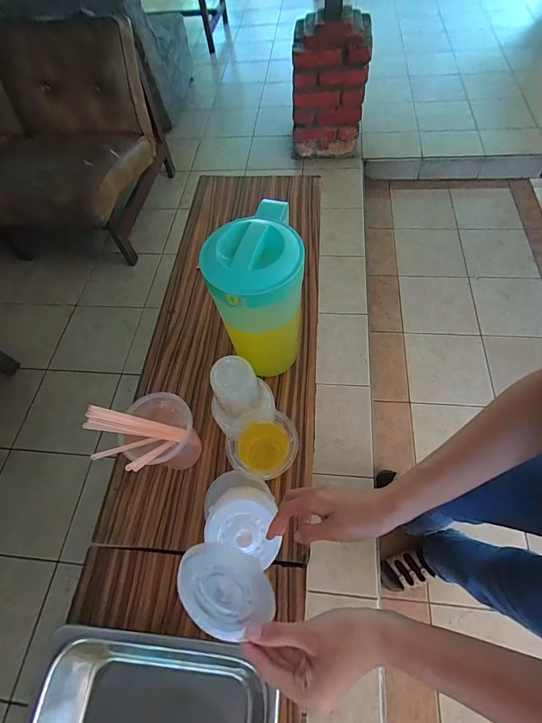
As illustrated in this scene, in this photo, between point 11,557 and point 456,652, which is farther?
point 11,557

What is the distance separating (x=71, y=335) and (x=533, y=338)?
5.570 ft

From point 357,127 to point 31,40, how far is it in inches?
51.13

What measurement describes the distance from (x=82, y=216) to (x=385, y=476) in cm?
136.6

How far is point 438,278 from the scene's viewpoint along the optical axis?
1495mm

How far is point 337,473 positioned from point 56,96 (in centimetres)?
169.1

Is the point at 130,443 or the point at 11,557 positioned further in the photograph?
the point at 11,557

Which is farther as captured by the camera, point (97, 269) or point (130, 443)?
point (97, 269)

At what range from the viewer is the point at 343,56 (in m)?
1.378

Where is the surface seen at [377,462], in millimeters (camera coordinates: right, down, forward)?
(354, 335, 1182)

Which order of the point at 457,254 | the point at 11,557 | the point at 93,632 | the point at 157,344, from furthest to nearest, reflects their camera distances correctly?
the point at 457,254, the point at 11,557, the point at 157,344, the point at 93,632

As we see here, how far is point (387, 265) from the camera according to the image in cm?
153.4

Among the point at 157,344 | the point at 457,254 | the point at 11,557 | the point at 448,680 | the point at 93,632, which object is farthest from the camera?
the point at 457,254

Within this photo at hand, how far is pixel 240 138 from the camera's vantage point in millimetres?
1811

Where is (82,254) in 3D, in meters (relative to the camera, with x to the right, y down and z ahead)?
(-0.865, -0.495, 1.642)

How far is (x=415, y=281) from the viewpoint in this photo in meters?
1.500

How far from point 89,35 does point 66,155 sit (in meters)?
0.434

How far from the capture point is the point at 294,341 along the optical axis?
0.601m

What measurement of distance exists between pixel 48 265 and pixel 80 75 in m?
0.752

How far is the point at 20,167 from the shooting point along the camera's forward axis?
1.126m

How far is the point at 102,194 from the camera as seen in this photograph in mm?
1251

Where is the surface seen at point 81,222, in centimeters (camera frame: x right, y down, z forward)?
(-68.6, -50.3, 129.1)

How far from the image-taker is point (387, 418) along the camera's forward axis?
1241 mm
